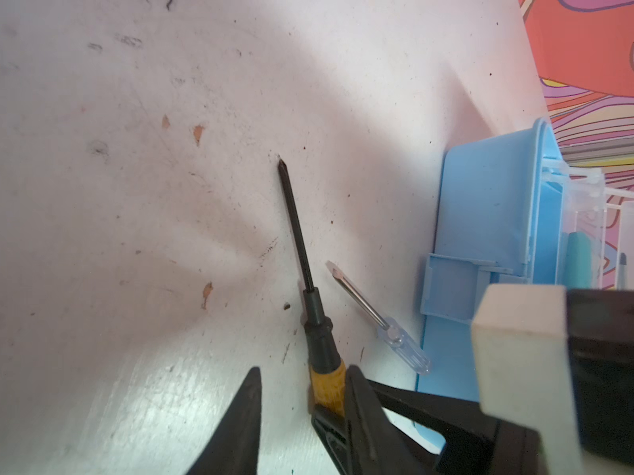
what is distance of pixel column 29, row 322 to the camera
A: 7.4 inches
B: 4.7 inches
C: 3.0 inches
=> C: 3.0 inches
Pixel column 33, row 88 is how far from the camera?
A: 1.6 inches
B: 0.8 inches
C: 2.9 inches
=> C: 2.9 inches
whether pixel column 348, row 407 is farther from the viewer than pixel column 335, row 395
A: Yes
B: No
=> B: No
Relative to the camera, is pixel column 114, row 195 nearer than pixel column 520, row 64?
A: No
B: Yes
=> B: Yes
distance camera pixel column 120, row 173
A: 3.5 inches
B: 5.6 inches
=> A: 3.5 inches
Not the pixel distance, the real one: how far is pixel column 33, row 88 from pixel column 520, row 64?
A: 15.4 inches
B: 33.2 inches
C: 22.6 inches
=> C: 22.6 inches
